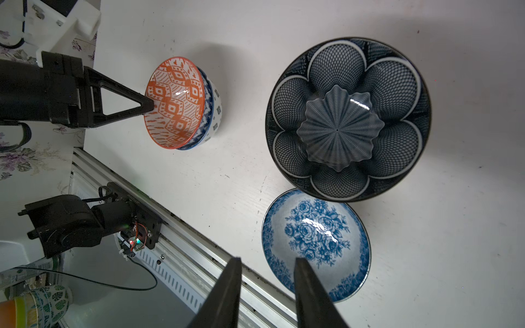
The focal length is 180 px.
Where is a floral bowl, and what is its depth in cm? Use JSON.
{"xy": [315, 244], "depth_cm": 24.2}
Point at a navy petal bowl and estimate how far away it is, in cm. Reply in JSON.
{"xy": [347, 119], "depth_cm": 17.5}
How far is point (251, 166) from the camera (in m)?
0.29
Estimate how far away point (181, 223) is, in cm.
36.3
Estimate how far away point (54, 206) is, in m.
0.29
